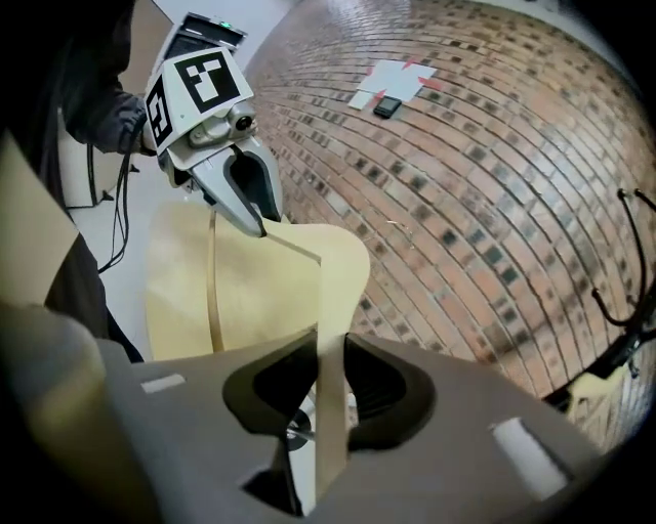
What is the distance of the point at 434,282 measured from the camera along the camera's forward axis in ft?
1.325

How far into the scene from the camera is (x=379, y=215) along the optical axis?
49.9 centimetres

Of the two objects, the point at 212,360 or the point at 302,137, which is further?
the point at 302,137

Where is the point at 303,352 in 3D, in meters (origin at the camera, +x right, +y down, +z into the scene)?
(-0.016, 0.057, 0.084)

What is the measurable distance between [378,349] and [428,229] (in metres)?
0.437

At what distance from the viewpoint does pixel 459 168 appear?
325 millimetres

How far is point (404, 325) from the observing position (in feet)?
1.525

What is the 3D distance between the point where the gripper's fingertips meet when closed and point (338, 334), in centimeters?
1.6

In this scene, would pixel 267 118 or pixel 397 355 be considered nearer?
pixel 397 355

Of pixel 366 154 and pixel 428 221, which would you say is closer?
pixel 428 221

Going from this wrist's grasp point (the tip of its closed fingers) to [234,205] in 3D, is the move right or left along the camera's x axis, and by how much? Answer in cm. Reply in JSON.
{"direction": "left", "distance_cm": 8.9}

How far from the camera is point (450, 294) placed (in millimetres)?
374

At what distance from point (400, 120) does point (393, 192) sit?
275 mm

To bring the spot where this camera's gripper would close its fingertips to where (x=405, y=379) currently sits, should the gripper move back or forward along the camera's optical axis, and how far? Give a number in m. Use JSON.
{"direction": "back", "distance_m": 0.058}

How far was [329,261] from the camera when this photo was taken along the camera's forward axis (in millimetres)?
145

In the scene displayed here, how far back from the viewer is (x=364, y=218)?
53.7 cm

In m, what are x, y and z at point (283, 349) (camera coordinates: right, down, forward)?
(-0.025, 0.049, 0.074)

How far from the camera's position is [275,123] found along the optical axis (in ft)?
2.997

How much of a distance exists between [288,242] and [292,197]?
71.9cm

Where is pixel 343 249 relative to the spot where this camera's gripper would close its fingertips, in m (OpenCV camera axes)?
(0.020, -0.061, 0.044)

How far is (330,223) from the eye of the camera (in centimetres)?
63.9

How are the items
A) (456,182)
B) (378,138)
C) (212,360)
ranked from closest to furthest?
(212,360) < (456,182) < (378,138)

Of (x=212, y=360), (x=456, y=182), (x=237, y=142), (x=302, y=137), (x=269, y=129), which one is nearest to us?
(x=212, y=360)

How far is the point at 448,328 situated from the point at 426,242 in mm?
268

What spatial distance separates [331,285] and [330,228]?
6.7 centimetres

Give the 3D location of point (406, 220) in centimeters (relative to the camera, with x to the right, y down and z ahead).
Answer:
(23.3, -11.3, 44.5)

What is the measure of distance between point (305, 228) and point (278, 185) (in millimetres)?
65
